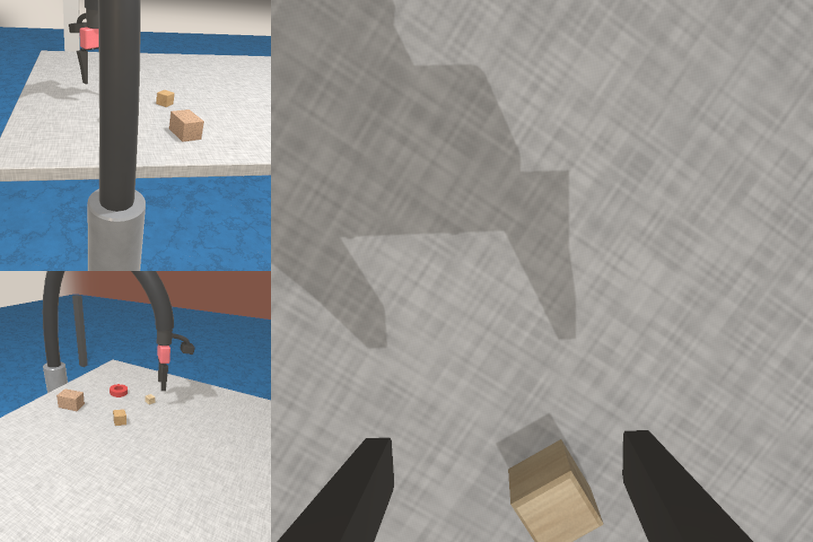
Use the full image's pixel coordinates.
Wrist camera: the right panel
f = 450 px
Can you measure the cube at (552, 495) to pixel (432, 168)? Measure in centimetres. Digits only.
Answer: 12.3
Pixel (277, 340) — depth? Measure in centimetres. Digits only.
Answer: 16.1
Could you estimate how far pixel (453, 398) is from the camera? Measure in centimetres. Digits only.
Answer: 17.2
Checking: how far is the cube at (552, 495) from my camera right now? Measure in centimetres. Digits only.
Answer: 15.6
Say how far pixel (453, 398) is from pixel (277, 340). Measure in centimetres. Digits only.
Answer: 7.0
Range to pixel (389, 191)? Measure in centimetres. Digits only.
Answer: 15.9
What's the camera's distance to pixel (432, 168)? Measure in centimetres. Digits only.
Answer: 16.0
